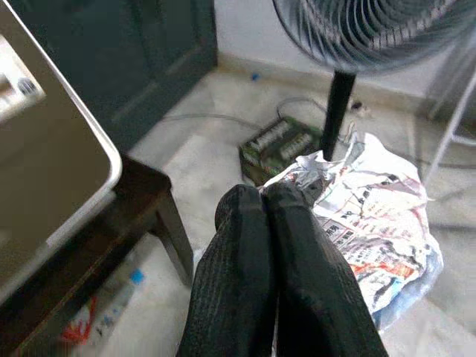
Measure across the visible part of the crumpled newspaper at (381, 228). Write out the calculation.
Real size: about 6.3 cm
Edge pixels: (328, 162), (429, 289)
Size in the image = sqrt((429 - 328)^2 + (289 - 162)^2) = 162 px
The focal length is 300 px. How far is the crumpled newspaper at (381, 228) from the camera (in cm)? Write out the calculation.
Depth = focal length * real size / size in the image = 300 * 6.3 / 162 = 11.7 cm
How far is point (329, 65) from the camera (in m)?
0.405
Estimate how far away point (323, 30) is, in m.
0.392
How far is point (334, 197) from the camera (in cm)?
11.1
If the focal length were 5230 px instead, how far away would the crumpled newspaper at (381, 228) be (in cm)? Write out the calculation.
Depth = focal length * real size / size in the image = 5230 * 6.3 / 162 = 203.4 cm
